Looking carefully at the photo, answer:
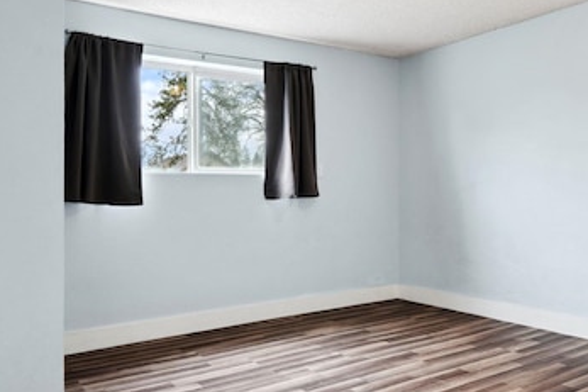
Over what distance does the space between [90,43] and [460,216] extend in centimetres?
356

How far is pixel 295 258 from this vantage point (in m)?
4.67

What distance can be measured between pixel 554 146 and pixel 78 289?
3.87m

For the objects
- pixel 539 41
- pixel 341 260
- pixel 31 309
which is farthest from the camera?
pixel 341 260

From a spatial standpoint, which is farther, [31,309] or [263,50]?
[263,50]

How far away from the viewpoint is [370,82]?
5.22 metres

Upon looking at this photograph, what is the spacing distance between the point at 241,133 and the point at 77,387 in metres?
2.43

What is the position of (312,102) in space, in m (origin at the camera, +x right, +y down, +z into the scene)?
(0.17, -0.88, 4.69)

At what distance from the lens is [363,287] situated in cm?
514

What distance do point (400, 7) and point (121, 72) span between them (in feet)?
7.20

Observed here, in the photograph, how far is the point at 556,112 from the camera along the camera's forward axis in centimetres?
410

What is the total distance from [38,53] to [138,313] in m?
2.30

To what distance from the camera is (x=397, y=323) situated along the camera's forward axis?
14.3 ft

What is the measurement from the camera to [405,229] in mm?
5355

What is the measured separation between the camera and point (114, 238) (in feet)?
12.2

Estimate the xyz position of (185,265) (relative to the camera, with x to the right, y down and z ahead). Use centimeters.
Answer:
(-89, 56, 404)

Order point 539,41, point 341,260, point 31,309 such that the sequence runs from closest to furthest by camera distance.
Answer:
point 31,309
point 539,41
point 341,260

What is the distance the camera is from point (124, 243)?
12.4 feet

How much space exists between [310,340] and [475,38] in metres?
3.13

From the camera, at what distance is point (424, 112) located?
518 cm

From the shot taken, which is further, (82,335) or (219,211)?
(219,211)

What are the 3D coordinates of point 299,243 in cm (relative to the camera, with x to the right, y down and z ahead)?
(4, 44, 470)

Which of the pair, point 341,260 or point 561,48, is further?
point 341,260
